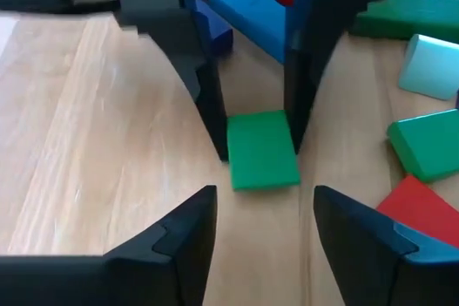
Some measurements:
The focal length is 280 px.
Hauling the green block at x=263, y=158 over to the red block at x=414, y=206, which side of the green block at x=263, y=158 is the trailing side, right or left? Left.
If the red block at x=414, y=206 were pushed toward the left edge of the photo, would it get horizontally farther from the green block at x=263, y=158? No.
